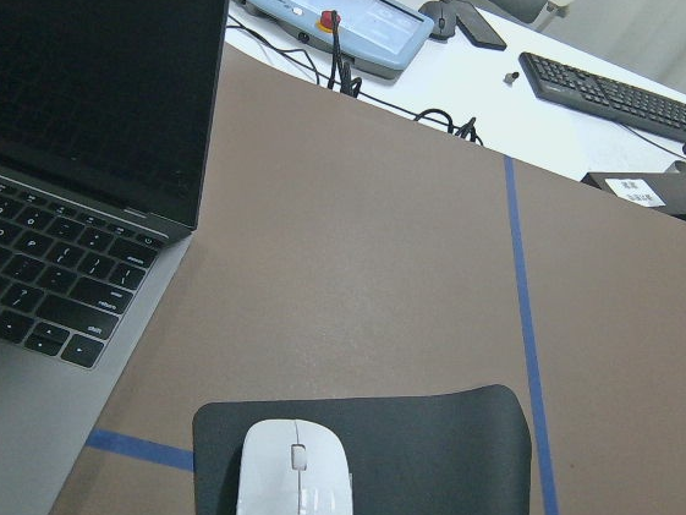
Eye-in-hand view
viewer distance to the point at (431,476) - 33.5 cm.
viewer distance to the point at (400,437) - 34.6 cm.
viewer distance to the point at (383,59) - 82.1 cm.
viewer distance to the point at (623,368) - 44.9 cm.
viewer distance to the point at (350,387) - 35.9 cm.
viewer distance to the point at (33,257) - 34.0 cm.
